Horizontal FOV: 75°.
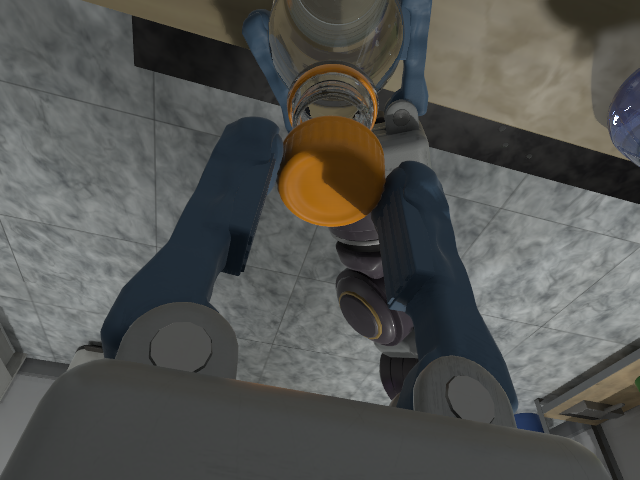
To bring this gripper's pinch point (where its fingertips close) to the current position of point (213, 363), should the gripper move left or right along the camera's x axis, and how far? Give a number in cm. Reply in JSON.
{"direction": "left", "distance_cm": 2.0}

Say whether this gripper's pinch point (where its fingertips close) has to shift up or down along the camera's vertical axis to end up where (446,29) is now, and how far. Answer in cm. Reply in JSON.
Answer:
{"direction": "up", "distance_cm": 13.9}

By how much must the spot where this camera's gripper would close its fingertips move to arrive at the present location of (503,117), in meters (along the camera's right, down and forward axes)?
(0.157, -0.087, 0.239)

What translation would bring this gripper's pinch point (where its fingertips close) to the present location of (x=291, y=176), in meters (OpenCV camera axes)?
(-0.011, 0.002, -0.008)

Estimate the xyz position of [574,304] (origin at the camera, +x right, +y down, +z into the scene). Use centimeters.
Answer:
(114.0, 28.9, 185.1)

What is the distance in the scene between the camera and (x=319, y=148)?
10.6 centimetres

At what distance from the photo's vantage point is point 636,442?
2293 millimetres

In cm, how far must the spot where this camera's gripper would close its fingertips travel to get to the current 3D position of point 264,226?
148.1

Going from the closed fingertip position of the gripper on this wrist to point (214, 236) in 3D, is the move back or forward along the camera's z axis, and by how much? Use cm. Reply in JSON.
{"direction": "back", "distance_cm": 3.8}

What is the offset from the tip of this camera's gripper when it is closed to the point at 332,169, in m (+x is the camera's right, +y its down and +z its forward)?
(0.000, 0.000, -0.011)

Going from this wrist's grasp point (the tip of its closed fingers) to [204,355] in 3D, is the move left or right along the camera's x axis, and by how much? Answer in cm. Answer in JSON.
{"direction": "left", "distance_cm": 2.1}

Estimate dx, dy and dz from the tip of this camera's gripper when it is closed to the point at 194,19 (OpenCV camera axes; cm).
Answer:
(-9.8, -14.8, 19.3)

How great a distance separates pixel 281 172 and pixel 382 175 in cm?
2.8

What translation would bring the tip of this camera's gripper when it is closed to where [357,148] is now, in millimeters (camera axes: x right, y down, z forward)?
(7, -4, -15)

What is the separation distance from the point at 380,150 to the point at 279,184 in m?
0.030

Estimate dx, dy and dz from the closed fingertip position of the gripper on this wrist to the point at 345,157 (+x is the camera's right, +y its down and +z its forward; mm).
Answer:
(4, -2, -14)

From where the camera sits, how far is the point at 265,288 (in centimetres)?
186.5

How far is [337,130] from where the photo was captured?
10.9 cm

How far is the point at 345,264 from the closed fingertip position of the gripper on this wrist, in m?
0.149

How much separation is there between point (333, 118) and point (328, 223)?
0.031 metres
